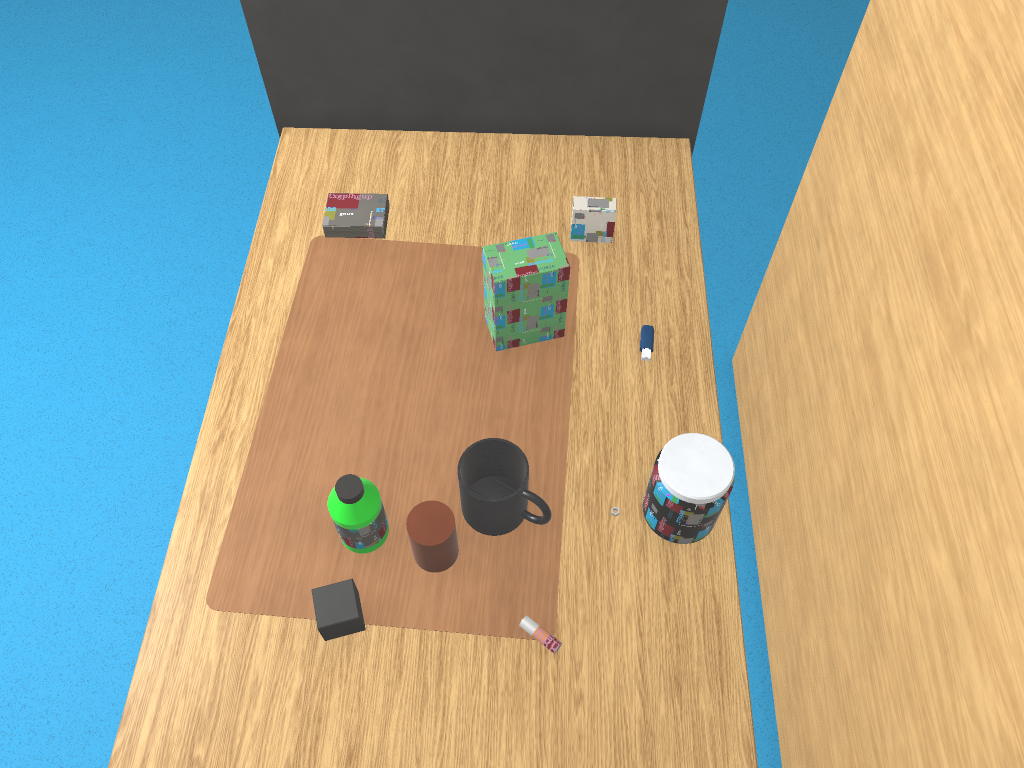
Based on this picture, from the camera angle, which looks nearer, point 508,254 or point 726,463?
point 726,463

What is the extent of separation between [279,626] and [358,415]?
28.4 centimetres

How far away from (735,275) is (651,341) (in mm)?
1025

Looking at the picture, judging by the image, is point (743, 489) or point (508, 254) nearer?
point (508, 254)

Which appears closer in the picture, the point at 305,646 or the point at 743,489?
the point at 305,646

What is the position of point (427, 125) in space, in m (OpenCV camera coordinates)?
(-0.139, -0.425, 1.402)

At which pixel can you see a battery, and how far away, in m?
[540,634], 0.944 m

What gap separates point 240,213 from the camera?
221.4 cm

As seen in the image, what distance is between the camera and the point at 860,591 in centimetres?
117.3

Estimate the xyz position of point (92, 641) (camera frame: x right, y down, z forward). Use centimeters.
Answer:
(-79.3, 48.7, 161.1)

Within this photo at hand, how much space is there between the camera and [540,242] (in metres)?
1.081

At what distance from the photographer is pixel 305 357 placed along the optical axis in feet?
3.818

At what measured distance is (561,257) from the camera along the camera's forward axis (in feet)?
3.501

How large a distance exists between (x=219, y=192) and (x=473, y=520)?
1593mm

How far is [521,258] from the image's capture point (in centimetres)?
106.6

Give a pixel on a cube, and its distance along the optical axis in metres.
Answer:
(338,609), 0.927 metres

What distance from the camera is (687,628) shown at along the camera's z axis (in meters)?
0.963

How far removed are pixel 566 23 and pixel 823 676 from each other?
1.051m

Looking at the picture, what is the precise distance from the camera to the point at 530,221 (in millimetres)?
1303
